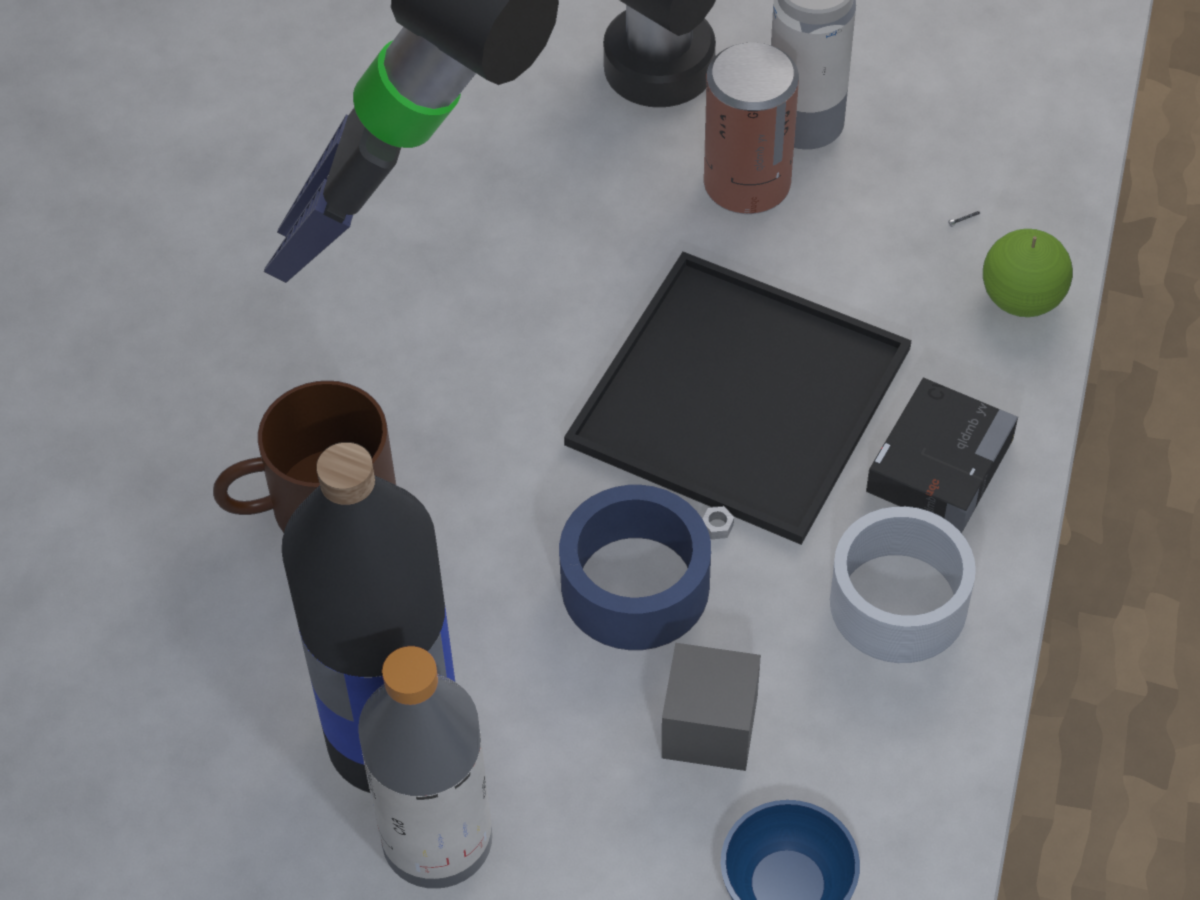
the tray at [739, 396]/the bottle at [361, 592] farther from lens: The tray.
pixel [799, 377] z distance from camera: 5.6 feet.
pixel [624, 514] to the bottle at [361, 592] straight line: 1.0 feet.
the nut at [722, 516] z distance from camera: 5.4 feet.
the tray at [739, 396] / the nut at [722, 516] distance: 0.3 feet.
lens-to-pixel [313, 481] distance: 5.5 feet.
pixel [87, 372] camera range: 5.7 feet.
